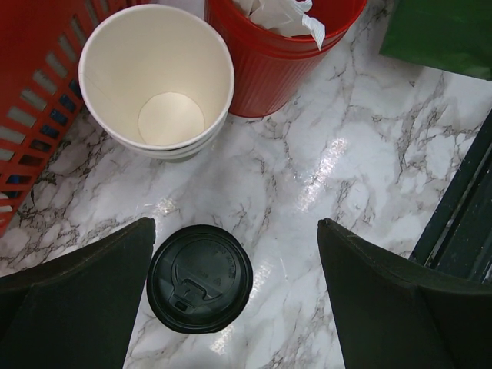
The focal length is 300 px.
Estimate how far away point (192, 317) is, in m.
0.273
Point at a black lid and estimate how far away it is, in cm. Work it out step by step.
Position in the image: (201, 273)
Endpoints: (199, 225), (199, 333)
Size in pixels = 333 − 225 = 108 px
True size ≈ 9.3 cm
Distance from the camera = focal length × true size / size in pixels = 300 × 9.3 / 108 = 25.8 cm
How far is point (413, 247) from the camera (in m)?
0.353
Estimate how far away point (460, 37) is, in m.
0.262
